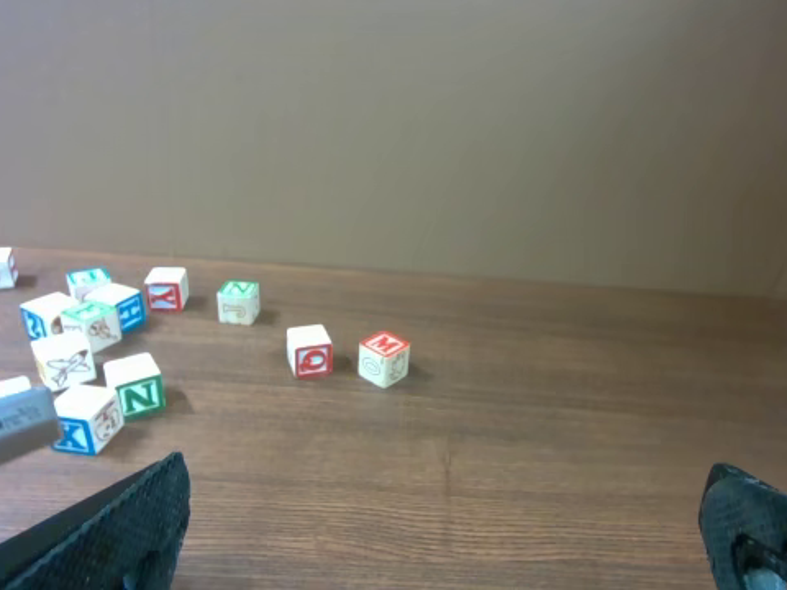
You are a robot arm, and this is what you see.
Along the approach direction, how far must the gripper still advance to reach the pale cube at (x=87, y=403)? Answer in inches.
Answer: ~7.7 inches
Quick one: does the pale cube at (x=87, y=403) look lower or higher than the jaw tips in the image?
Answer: Higher
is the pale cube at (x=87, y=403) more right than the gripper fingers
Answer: No
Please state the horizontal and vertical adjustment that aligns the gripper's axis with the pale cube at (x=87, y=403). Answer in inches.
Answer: Left 8.8 inches and down 5.0 inches
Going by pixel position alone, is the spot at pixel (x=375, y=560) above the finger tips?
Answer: No
